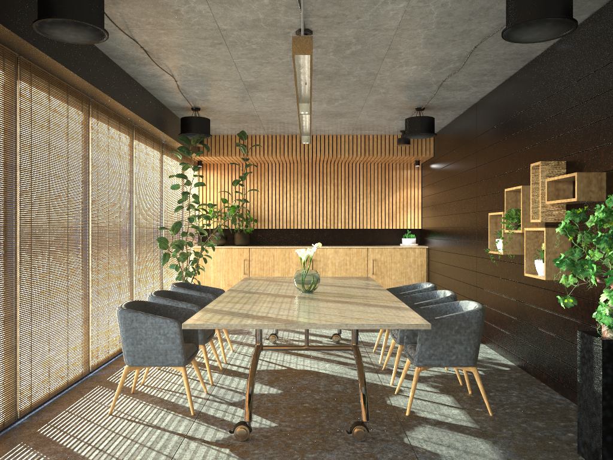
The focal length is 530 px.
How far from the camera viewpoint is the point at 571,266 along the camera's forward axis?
3433 mm

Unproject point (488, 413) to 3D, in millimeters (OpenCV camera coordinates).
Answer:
(1601, 1612, 4664)

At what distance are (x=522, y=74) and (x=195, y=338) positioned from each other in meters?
4.67

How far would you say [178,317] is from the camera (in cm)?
522

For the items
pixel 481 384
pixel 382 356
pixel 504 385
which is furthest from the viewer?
pixel 382 356

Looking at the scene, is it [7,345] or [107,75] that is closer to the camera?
[7,345]

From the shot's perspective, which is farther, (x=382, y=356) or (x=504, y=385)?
(x=382, y=356)

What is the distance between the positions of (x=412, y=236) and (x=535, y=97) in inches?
231

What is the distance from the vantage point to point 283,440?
4.07 m

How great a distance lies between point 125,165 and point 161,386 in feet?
9.92

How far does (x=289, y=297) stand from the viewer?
210 inches

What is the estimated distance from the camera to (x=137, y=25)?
16.0ft

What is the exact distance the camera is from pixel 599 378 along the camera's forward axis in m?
3.54

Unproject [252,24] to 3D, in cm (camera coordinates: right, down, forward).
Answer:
(-49, -188, 486)

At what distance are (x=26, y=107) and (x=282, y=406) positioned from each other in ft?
11.4

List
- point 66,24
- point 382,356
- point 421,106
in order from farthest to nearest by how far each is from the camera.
point 421,106 > point 382,356 > point 66,24

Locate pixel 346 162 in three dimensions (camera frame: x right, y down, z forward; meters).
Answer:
(0.85, -1.45, 11.35)

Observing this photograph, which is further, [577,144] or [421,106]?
[421,106]

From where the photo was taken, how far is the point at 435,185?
34.0ft

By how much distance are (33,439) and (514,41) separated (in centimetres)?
479

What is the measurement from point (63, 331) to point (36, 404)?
0.77 metres

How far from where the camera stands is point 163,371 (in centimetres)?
604

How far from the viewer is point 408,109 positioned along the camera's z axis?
832cm
